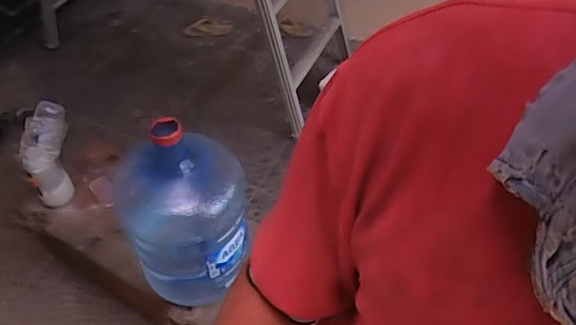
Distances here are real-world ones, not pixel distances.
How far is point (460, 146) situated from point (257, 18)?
2151 mm

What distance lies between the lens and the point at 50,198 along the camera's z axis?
4.241 feet

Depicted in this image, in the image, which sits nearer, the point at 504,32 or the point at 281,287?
the point at 504,32

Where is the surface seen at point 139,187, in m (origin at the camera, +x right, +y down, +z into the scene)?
(-0.291, 0.049, 0.933)

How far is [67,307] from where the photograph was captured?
1513 millimetres

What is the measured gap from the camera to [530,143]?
17.2cm

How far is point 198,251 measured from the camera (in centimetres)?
93.9

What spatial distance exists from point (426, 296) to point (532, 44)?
0.397 ft

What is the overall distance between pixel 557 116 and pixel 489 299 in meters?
0.083

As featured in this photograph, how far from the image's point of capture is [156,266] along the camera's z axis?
98.1cm

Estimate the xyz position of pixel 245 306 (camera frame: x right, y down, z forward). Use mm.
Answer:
(-36, 122, 401)

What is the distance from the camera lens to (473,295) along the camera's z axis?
210 mm

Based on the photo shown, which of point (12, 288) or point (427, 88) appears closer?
point (427, 88)

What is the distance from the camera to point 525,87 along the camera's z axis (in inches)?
7.72

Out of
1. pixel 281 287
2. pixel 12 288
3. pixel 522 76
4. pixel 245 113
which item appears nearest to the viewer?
pixel 522 76

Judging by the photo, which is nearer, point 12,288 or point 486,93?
point 486,93

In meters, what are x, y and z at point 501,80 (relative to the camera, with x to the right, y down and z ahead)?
(0.090, -0.034, 0.202)

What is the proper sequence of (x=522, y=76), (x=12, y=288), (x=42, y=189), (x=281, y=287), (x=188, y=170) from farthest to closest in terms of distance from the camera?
(x=12, y=288), (x=42, y=189), (x=188, y=170), (x=281, y=287), (x=522, y=76)

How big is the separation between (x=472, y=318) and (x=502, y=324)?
14mm

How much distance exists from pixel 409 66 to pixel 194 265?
83.4 centimetres

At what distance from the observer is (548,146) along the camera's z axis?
165 mm

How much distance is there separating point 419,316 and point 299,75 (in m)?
1.626

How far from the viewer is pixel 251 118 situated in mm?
1947
